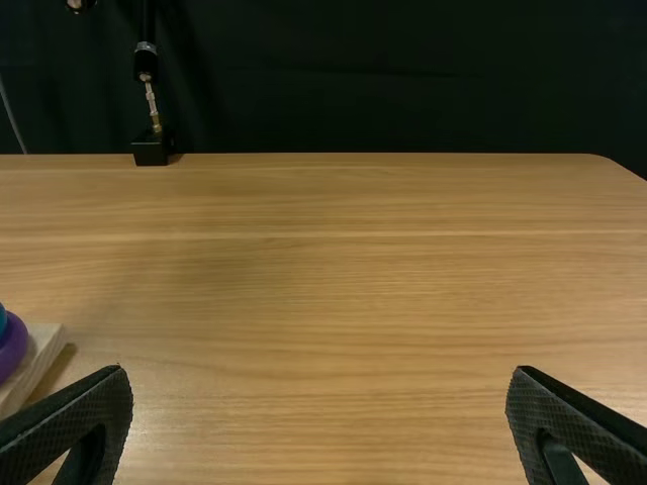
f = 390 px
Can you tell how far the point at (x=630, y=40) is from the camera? That's 0.616 metres.
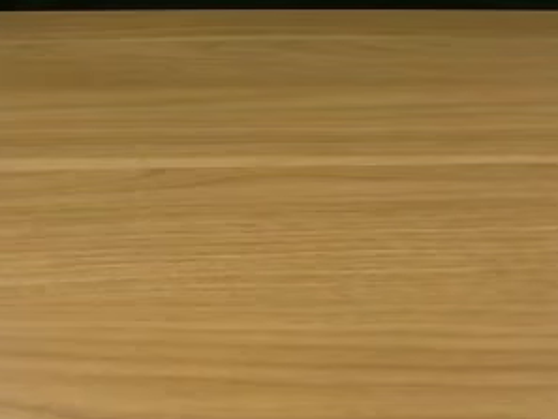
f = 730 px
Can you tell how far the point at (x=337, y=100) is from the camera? That's 0.478 metres.
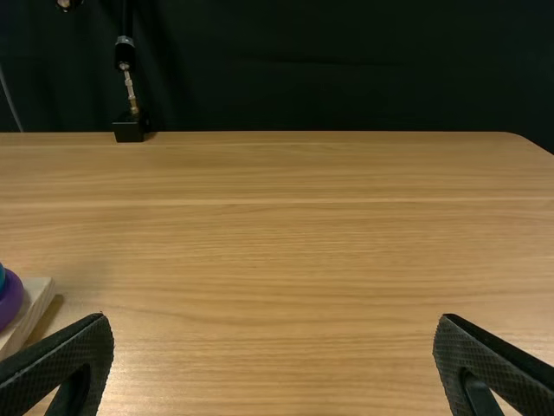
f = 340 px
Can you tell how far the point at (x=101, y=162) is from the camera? That's 0.504 metres.
